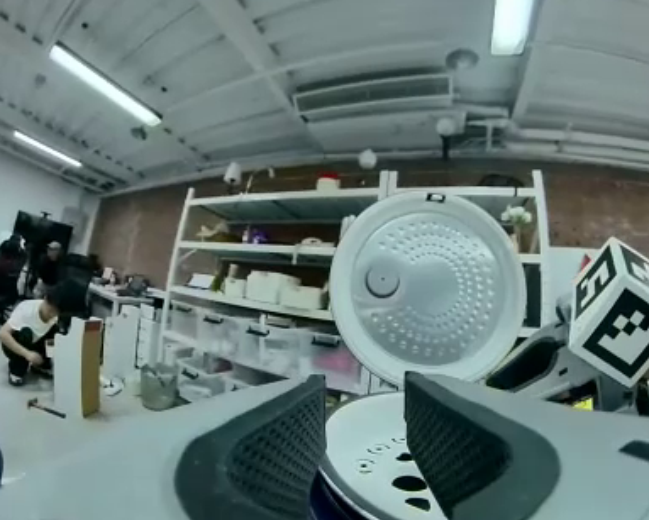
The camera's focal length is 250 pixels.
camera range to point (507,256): 0.299 metres.
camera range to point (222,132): 2.852 metres.
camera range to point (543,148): 1.548 metres.
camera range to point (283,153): 2.726 metres.
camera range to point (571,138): 1.346 metres.
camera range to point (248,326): 1.632 metres.
